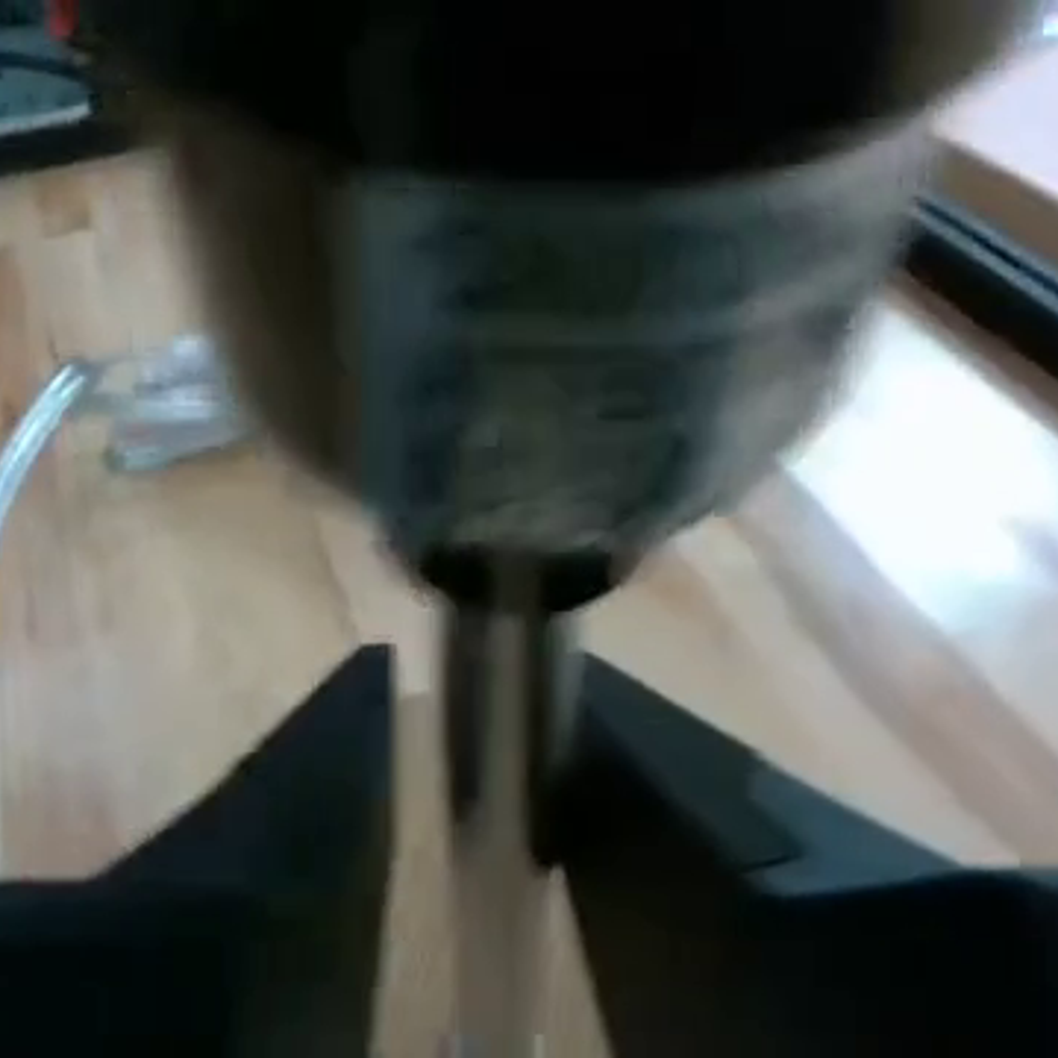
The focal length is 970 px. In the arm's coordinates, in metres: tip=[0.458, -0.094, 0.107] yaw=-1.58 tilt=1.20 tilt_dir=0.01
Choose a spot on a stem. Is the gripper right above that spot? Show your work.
Stem: at (492, 706)
Where the gripper would land: (496, 1036)
Error right in the image ~ -0.002 m
Error up in the image ~ -0.016 m (as if seen from straight overhead; perspective puts the point's pixel above the landing spot)
Image right, in the arm's axes = (cos(yaw), sin(yaw)) = (cos(-1.58), sin(-1.58)) = (-0.009, -1.000)
Image up, in the arm's axes = (-sin(yaw), cos(yaw)) = (1.000, -0.009)
Move = error right * image right + error up * image up = -0.002 * (-0.009, -1.000) + (-0.016) * (1.000, -0.009) = (-0.016, 0.002) m
New position = tip + move = (0.458, -0.094) + (-0.016, 0.002) = (0.442, -0.092) m
Distance to move = sqrt((-0.016)**2 + 0.002**2) = 0.016 m
Lined up (within 0.02 m)? 0.016 < 0.02, so yes
